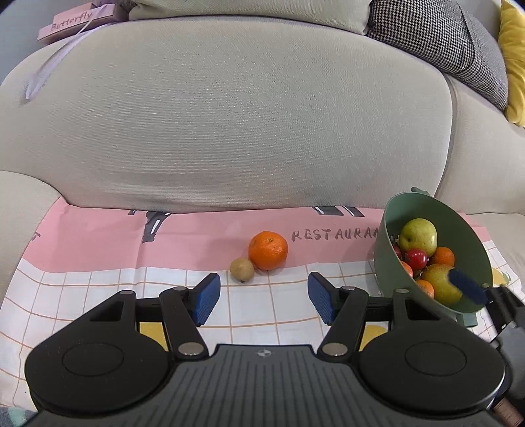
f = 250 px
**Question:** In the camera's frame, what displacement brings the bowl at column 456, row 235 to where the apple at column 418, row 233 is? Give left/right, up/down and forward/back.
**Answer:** Left 8.5 cm, up 0.5 cm and back 0.2 cm

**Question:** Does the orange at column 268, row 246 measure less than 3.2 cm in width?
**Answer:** No

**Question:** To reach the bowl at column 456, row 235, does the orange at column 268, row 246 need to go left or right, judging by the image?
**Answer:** Right

